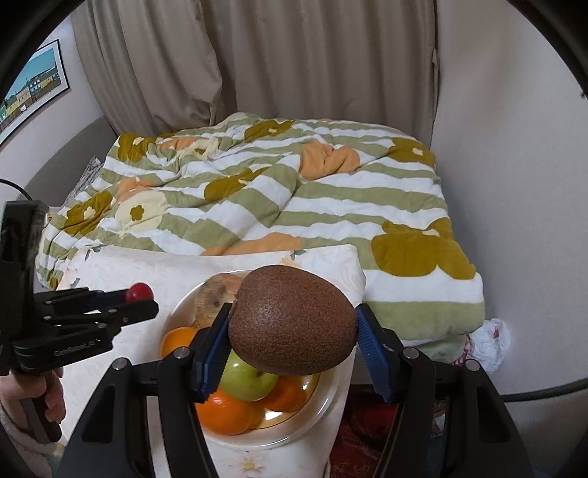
Question: Say the depth of the brown kiwi at (294, 323).
A: 14.1 cm B: 8.7 cm C: 22.9 cm
Answer: B: 8.7 cm

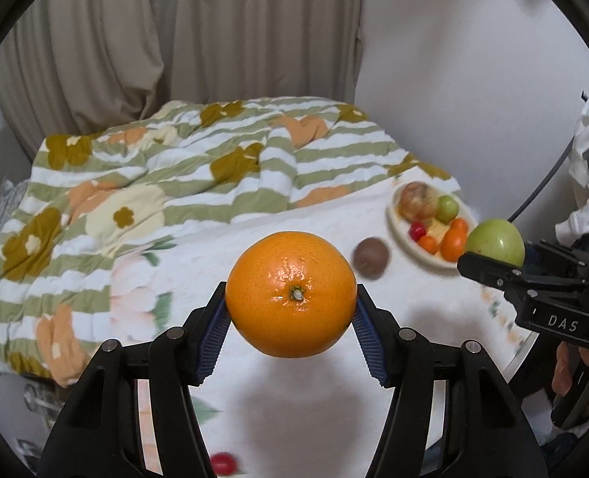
Question: Say the depth of the surface at (104, 193).
A: 154.7 cm B: 94.7 cm C: 35.5 cm D: 58.0 cm
Answer: D: 58.0 cm

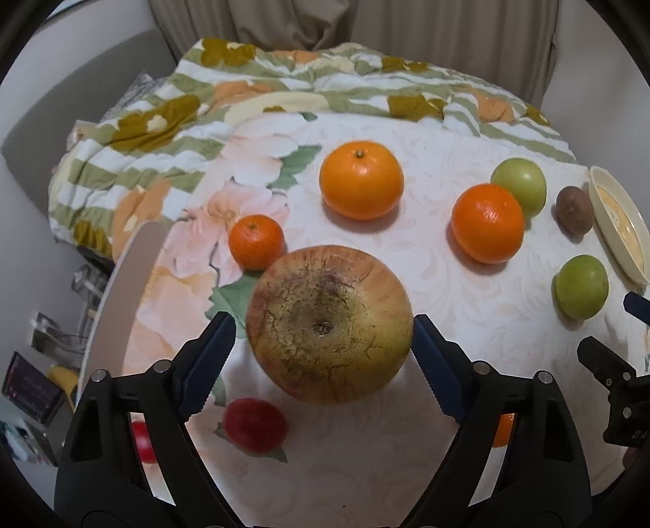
Question: Say the depth of the big apple at (329, 323).
A: 14.7 cm B: 8.8 cm
Answer: B: 8.8 cm

